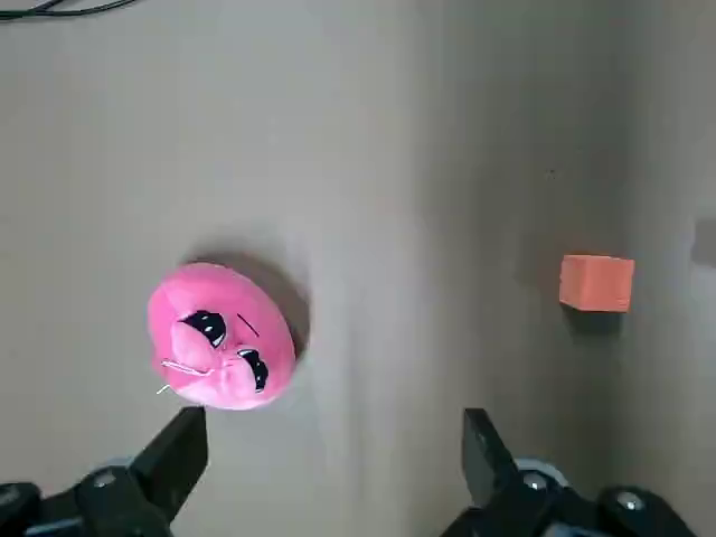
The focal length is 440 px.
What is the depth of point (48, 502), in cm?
9.8
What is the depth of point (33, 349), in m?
0.606
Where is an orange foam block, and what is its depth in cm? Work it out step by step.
Position in the image: (595, 282)
Edges: (594, 310), (598, 256)
Size in pixels = √((598 − 594)² + (310 − 256)²) = 54 px
True size ≈ 6.6 cm
Depth = focal length × true size / size in pixels = 440 × 6.6 / 54 = 53.8 cm
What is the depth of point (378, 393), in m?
0.607
